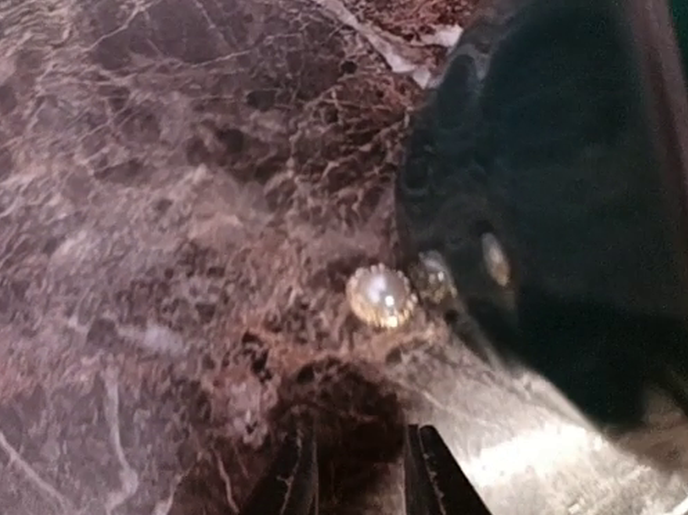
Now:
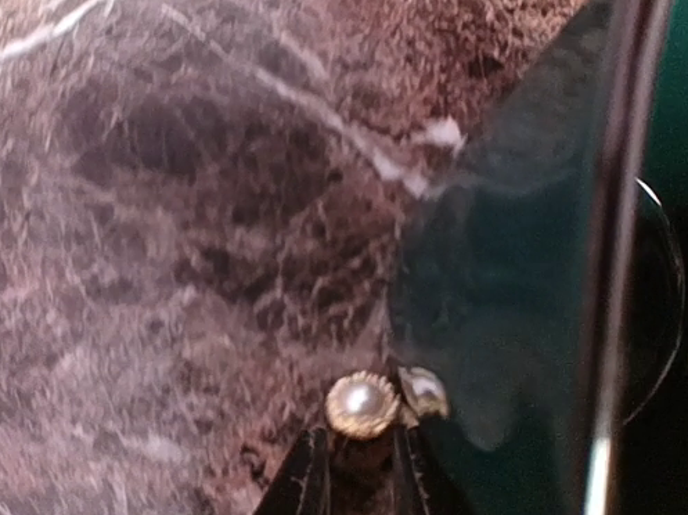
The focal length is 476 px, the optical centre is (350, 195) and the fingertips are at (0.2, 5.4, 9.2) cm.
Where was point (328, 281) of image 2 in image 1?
[339, 165]
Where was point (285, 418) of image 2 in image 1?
[291, 304]
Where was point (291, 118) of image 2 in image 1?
[309, 14]
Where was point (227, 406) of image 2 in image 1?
[232, 289]
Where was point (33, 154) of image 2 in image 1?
[50, 44]
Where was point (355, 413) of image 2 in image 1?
[374, 305]
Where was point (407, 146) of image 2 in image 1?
[417, 45]
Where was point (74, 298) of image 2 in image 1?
[81, 180]
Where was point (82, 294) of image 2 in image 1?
[90, 175]
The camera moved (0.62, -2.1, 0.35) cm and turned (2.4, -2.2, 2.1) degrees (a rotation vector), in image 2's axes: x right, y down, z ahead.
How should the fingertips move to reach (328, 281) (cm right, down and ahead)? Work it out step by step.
Same point in image 1: (339, 165)
Lens distortion: small
Corrected for the turn = (339, 165) rotated by (-2.4, 2.2, -2.1) degrees = (357, 185)
Shift in y = 185 - 281 = -96 px
Pixels from centre = 185 - 195 = -10 px
Depth = (focal length * move down - pixels from centre * move ahead) / shift = (476 * (-2.1) - (-10) * 0.35) / (-96) = (-999.6 - (-3.5)) / (-96) = -996.1 / (-96) = 10.4 cm
Right of the camera = (x - centre x) * depth / focal length = (328 - 350) * 10.4 / 476 = -0.5 cm
Down from the camera = (y - centre y) * depth / focal length = (281 - 195) * 10.4 / 476 = 1.9 cm
Offset = (right, down, depth) - fingertips = (-0.5, 1.9, 10.4) - (0.2, 5.4, 9.2) = (-0.7, -3.5, 1.2) cm
Between the fingers? no
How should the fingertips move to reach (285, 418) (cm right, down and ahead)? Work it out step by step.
Same point in image 1: (291, 304)
Lens distortion: too large to triangulate
Depth: about 9.6 cm
Right of the camera: about -1.4 cm
Down from the camera: about 4.9 cm
Offset = (right, down, depth) - fingertips = (-1.4, 4.9, 9.6) - (0.2, 5.4, 9.2) = (-1.6, -0.5, 0.4) cm
Between the fingers? maybe
